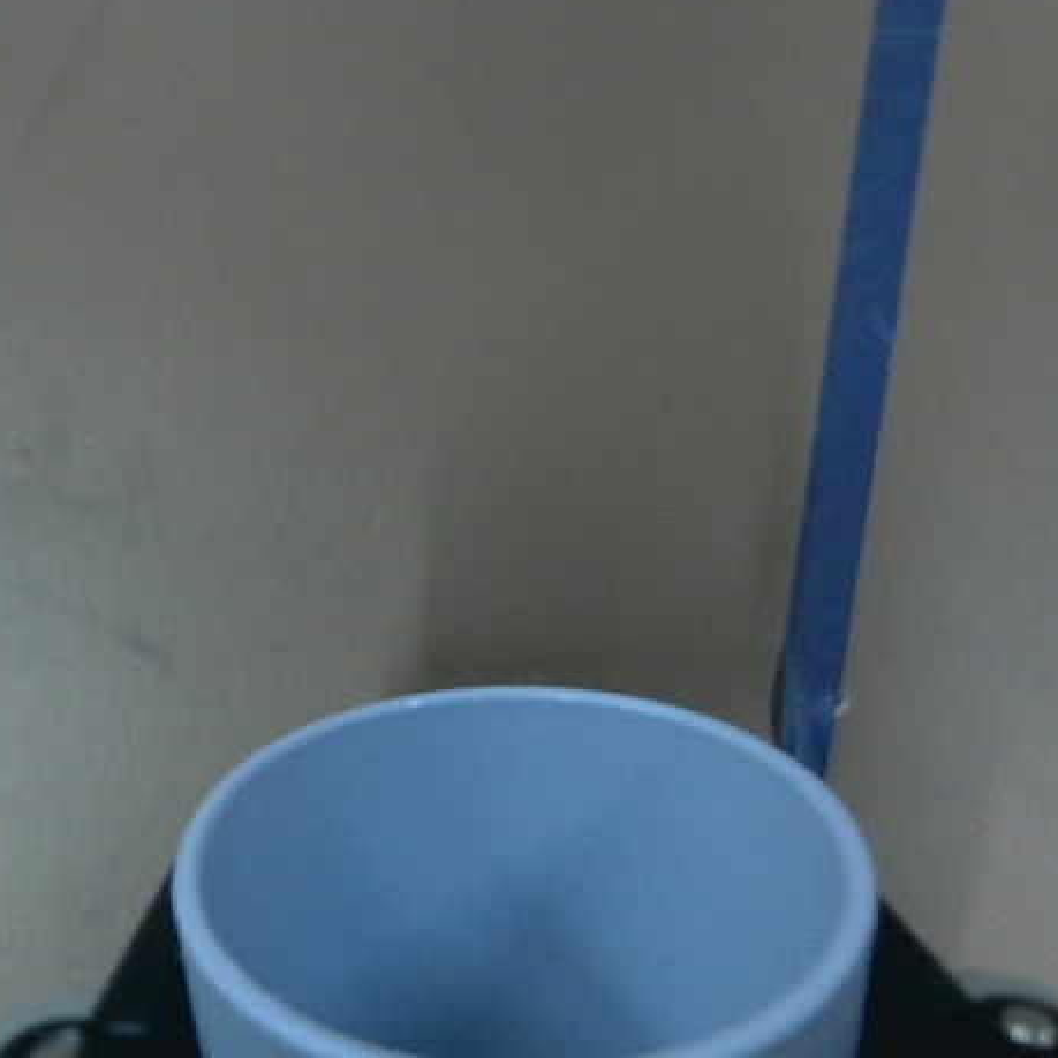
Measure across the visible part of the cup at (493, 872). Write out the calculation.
Physical size: about 9.0 cm
Opposite edges: (176, 872), (874, 872)
Size in pixels = 874 - 176 = 698 px
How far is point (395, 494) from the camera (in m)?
0.17
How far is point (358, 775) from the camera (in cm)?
15.9
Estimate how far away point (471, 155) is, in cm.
16.1
